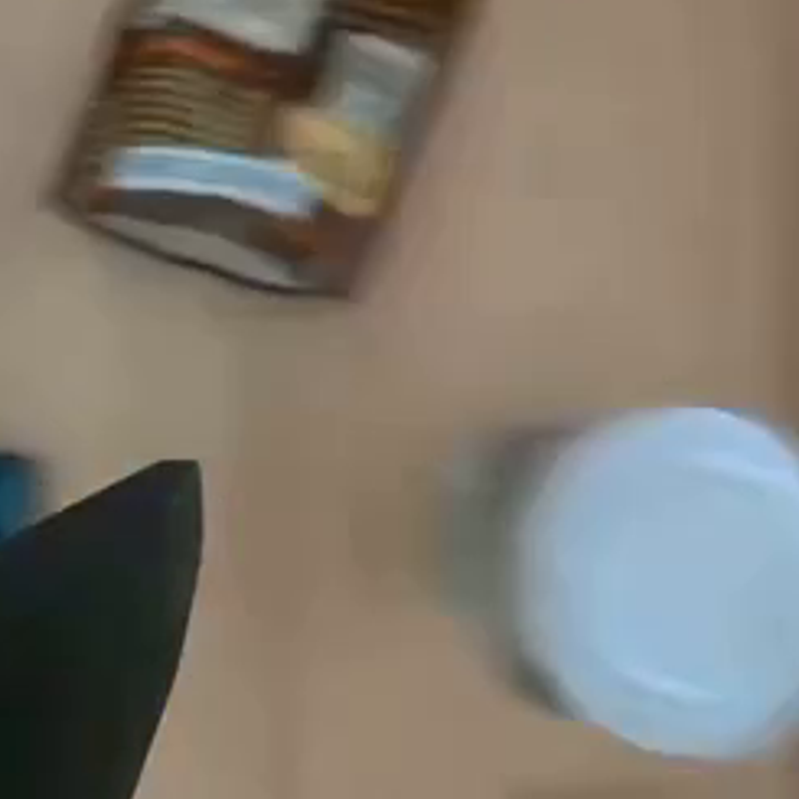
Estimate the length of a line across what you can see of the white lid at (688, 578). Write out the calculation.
Actual span ≈ 4.3 cm
Edge pixels: (688, 409), (688, 754)
Span in the image = 754 − 409 = 345 px
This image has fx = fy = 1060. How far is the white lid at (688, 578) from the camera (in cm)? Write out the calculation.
Distance from the camera = focal length × actual span / span in the image = 1060 × 4.3 / 345 = 13.2 cm
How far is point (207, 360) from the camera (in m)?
0.234
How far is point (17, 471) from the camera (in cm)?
21.6
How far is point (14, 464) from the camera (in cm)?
21.6
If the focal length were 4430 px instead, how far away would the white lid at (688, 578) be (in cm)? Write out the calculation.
Distance from the camera = focal length × actual span / span in the image = 4430 × 4.3 / 345 = 55.2 cm
